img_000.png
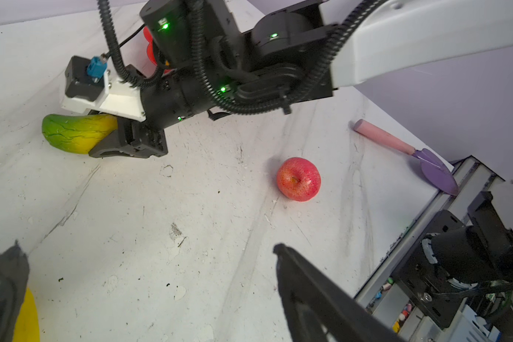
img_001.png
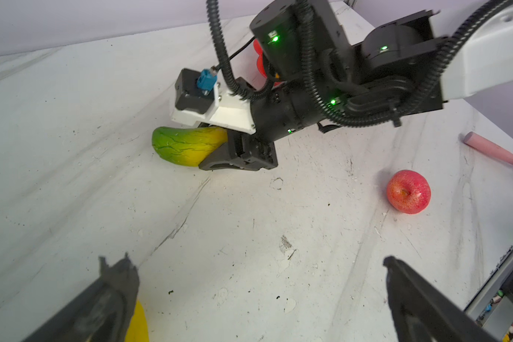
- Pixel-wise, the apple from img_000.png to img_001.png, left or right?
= right
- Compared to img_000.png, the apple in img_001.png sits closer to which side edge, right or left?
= right
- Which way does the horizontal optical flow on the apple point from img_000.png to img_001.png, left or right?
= right
